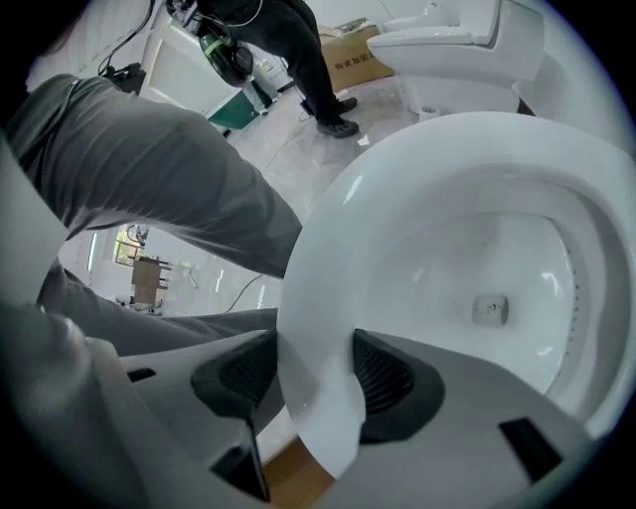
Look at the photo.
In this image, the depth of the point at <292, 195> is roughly 80.0 cm.
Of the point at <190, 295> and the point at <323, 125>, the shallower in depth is the point at <323, 125>.
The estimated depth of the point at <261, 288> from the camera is 70.1 cm.
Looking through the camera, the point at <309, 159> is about 81.0 cm away.
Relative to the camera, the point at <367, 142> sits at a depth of 64.5 cm.
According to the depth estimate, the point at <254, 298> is 71.0 cm from the camera.
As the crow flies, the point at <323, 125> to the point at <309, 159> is 23.2 cm.
